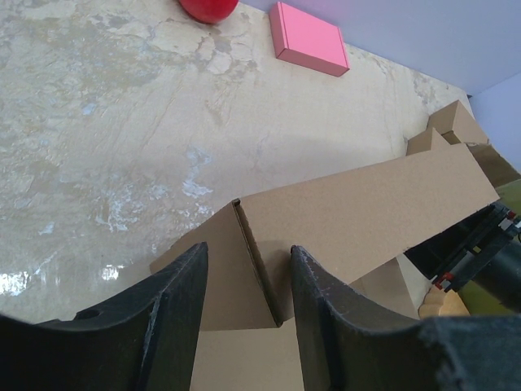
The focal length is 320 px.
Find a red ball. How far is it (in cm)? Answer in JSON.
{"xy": [208, 12], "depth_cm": 37.5}
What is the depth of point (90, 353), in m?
0.047
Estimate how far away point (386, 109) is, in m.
0.578
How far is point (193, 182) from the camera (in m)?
0.335
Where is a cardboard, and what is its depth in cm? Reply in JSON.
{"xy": [396, 203], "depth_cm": 20.4}
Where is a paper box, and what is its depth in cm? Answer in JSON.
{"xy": [308, 42], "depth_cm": 46.7}
